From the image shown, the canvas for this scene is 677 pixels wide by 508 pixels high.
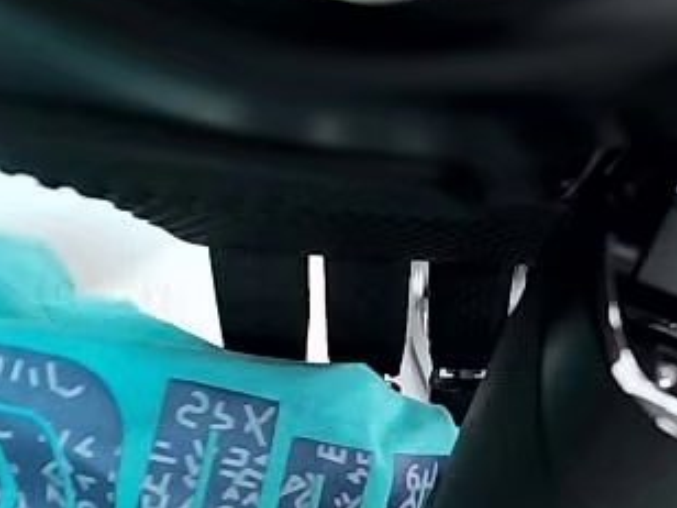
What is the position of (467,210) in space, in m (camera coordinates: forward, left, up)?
(0.078, -0.015, 0.005)

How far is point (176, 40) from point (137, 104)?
1.0cm

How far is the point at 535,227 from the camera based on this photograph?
0.083 metres

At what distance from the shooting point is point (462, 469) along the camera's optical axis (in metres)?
0.070

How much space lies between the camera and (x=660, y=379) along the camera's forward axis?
5.5 centimetres

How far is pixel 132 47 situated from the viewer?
0.196ft

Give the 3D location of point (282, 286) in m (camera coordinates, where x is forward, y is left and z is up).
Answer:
(0.113, 0.009, -0.006)

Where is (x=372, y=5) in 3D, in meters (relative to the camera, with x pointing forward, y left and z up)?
(0.053, -0.003, 0.018)

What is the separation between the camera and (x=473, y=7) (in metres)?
0.051

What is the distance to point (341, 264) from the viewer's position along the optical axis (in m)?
0.115

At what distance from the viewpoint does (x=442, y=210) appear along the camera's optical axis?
0.079 m

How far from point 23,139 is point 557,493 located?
0.062 m

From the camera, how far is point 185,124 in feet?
0.222

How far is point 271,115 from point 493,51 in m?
0.021

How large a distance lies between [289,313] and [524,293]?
0.057m

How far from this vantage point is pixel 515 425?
0.062 metres

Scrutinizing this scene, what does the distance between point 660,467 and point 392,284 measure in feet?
0.235
